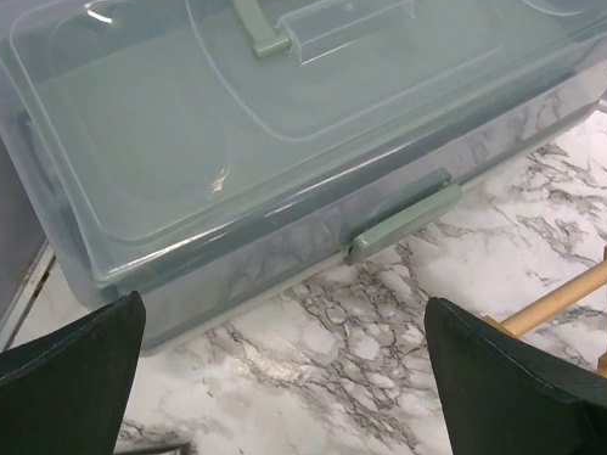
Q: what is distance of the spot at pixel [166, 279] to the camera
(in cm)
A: ~23.2 cm
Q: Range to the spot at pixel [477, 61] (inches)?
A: ~11.0 in
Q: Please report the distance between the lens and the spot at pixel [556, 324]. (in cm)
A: ~45.0 cm
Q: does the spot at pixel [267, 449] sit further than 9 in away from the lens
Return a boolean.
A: true
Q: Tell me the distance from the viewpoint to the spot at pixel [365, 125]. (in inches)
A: ~10.1 in
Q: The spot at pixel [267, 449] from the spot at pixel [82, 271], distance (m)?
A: ~0.249 m
